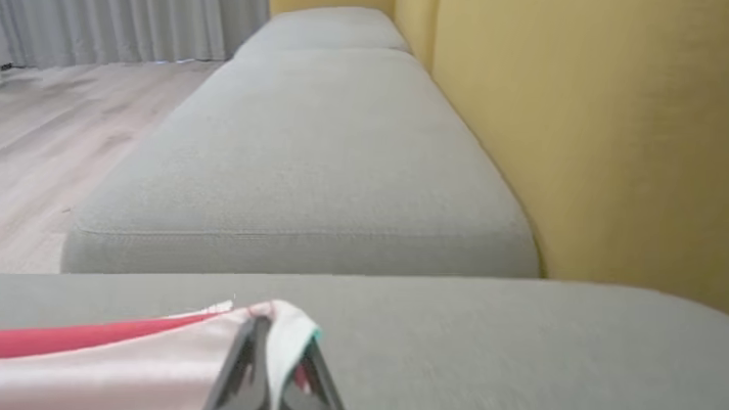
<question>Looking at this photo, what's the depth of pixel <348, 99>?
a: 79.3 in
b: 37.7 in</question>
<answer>b: 37.7 in</answer>
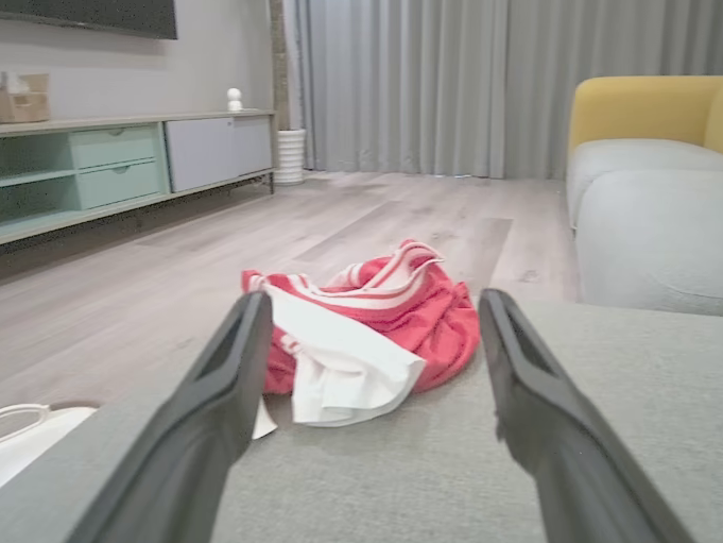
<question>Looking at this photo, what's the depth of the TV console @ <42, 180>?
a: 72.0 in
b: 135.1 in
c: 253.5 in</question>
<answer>a: 72.0 in</answer>
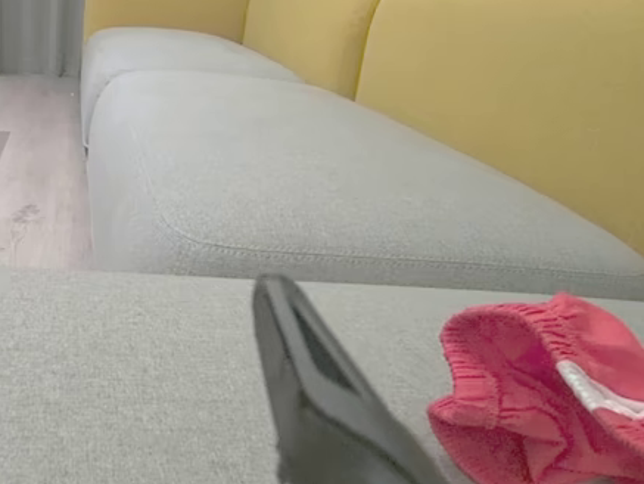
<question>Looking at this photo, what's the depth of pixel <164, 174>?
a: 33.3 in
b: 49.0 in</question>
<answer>a: 33.3 in</answer>
